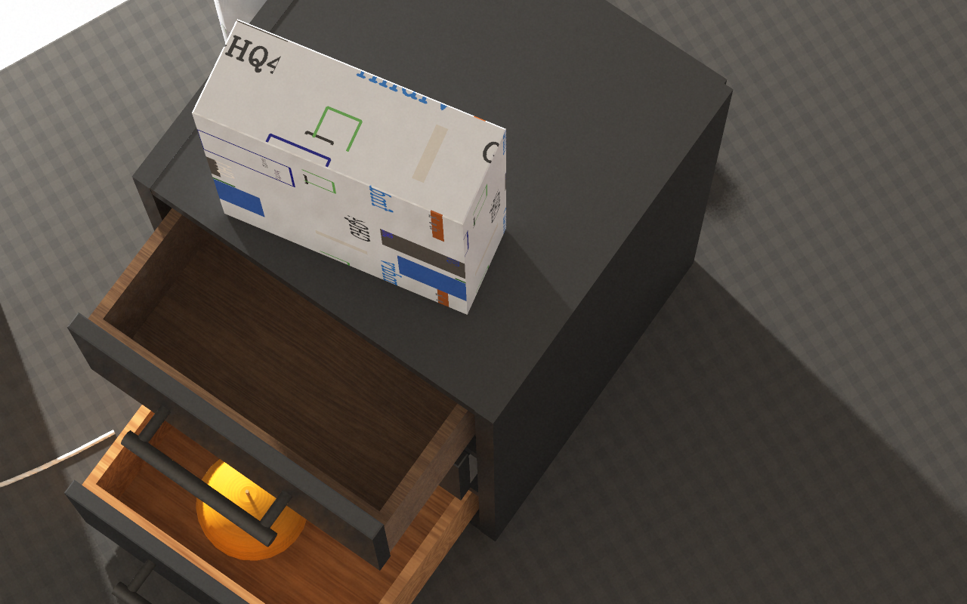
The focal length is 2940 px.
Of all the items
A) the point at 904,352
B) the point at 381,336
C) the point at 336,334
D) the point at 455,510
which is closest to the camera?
the point at 381,336

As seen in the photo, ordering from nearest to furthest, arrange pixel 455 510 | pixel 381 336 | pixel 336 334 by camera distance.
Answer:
pixel 381 336 → pixel 336 334 → pixel 455 510

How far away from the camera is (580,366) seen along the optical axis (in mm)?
2042

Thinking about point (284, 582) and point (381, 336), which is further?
point (284, 582)

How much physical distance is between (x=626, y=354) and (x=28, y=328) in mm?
462

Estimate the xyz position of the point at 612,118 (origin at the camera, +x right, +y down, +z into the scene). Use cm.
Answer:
(8.2, -11.8, 187.7)

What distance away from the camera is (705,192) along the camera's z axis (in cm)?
207.9

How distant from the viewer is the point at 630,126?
1.875 meters

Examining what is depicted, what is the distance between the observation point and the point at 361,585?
219.9 cm

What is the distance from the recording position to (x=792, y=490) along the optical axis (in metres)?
2.233

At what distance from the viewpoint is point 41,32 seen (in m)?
3.300

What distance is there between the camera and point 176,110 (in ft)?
7.594

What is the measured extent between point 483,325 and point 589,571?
1.404ft

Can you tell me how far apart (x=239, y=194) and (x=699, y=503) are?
1.892 ft

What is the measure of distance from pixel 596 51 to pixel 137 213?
0.538 m

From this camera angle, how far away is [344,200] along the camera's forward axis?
1708 mm

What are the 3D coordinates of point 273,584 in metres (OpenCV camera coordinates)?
(-0.158, 0.212, 2.200)

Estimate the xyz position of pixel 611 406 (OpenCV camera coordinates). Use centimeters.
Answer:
(9.8, 8.0, 225.1)

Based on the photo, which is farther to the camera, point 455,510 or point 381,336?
point 455,510

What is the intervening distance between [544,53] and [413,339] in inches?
8.15

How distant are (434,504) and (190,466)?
187 millimetres

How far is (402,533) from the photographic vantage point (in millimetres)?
1937
